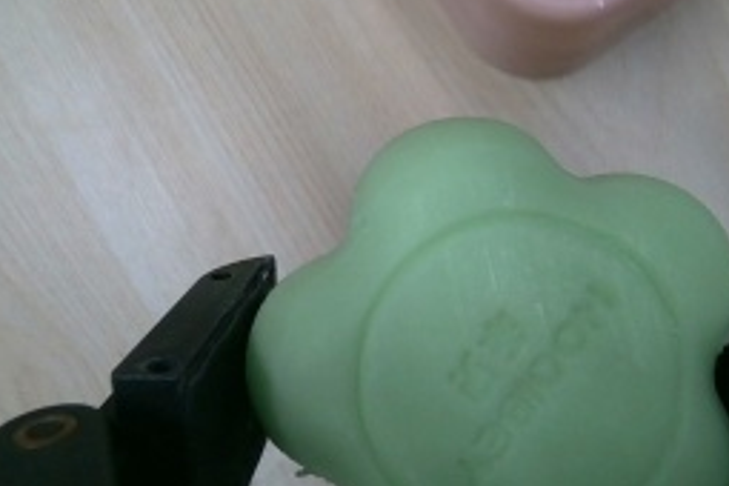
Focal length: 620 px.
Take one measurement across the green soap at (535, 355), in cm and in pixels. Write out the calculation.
Real size ≈ 5.8 cm
Edge pixels: (250, 355), (716, 355)
Size in the image = 716 - 250 = 466 px
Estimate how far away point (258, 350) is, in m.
0.077
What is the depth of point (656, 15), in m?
0.153
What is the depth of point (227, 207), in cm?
15.4
